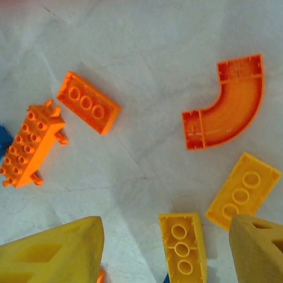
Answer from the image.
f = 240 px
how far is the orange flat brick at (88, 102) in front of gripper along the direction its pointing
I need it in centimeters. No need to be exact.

15 cm

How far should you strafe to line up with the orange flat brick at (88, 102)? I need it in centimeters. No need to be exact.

left: 7 cm

